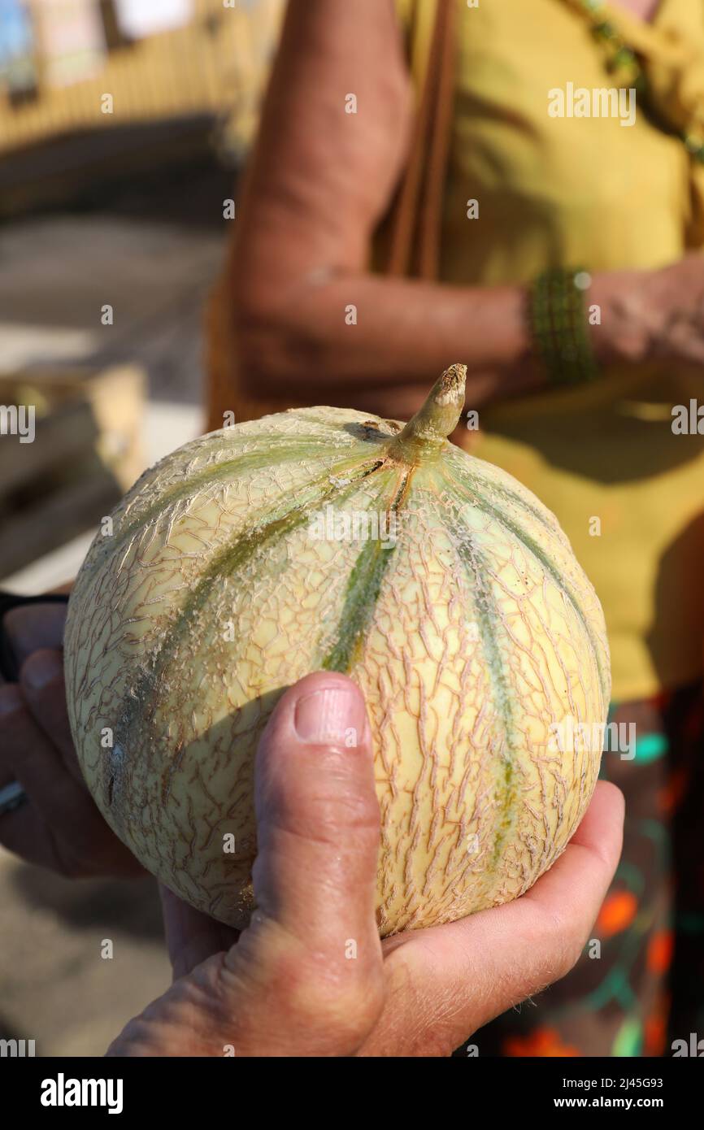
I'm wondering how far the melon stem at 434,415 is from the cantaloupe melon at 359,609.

The distance is about 53 mm.

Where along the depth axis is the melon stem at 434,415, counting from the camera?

I'd estimate 400 mm.

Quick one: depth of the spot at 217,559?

Roughly 397 mm.

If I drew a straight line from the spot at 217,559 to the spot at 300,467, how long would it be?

Roughly 34 mm in a straight line.

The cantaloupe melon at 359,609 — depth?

The camera is 387 mm from the cantaloupe melon at 359,609.

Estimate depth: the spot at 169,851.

I'd say 400 mm.

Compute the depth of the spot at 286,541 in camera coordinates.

395 mm, roughly.

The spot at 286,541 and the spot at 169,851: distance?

Around 83 mm, point to point.

